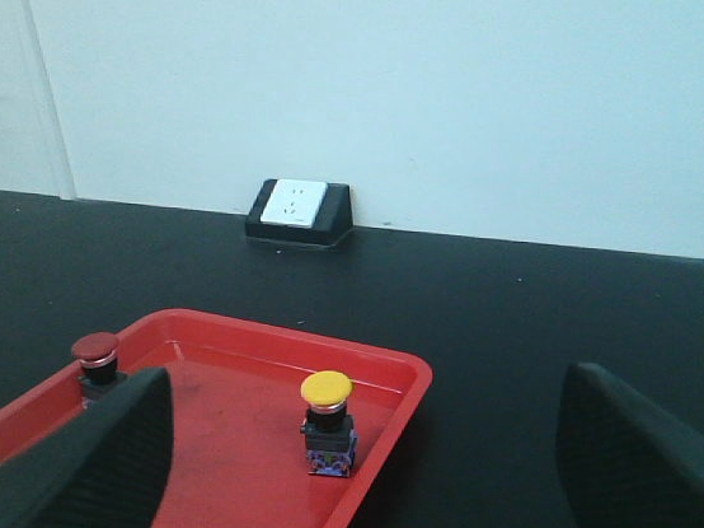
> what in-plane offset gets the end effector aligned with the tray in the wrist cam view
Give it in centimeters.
Left 8.6 cm and down 27.0 cm.
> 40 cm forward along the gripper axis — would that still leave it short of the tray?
No.
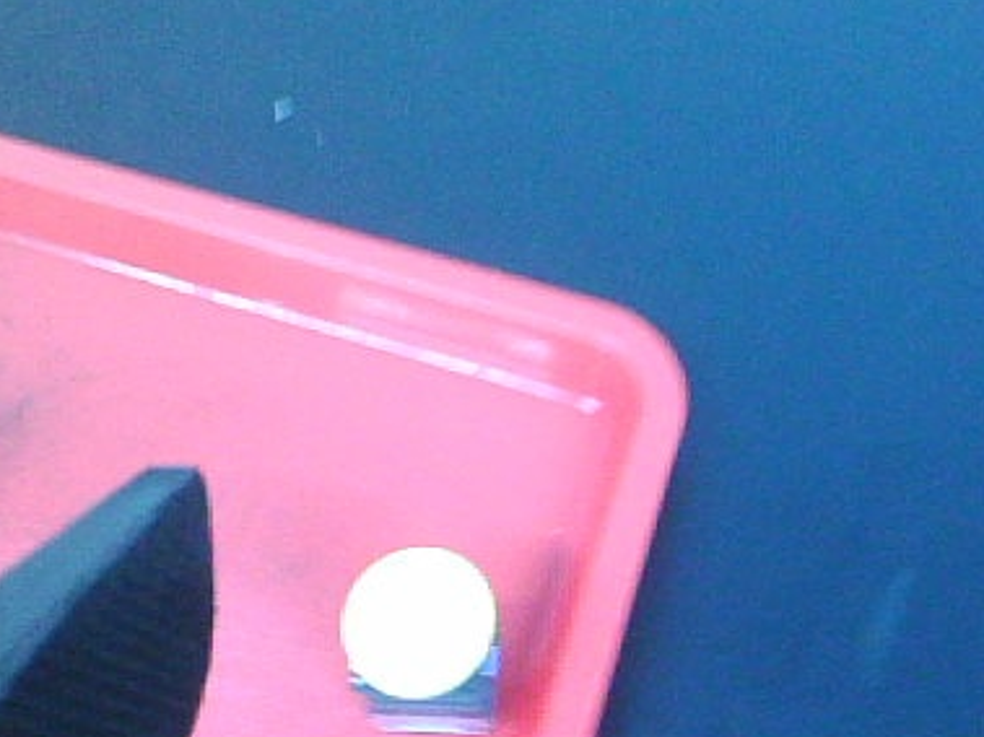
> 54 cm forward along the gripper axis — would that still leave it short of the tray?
No.
